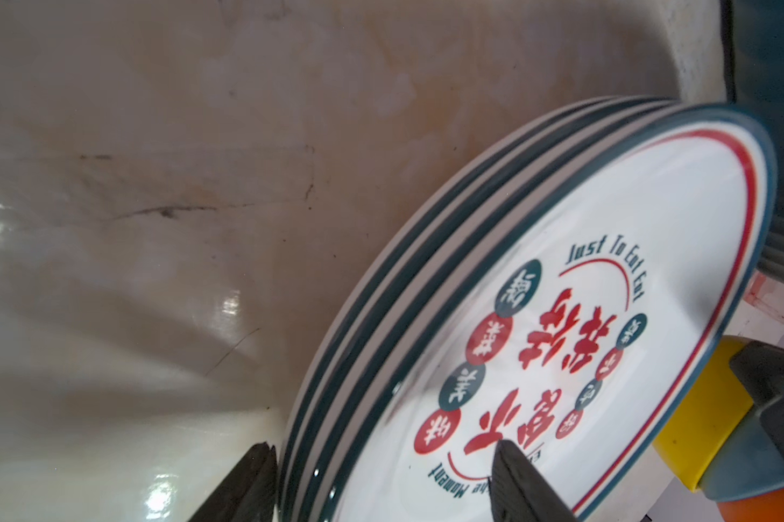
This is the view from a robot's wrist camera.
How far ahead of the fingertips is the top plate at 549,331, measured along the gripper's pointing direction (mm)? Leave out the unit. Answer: 41
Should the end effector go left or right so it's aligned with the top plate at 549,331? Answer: right
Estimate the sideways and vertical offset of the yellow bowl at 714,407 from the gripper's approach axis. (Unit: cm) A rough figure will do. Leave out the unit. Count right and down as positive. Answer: (+21, +9)
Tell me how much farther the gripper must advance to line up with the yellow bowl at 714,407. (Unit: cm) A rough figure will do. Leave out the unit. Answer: 10
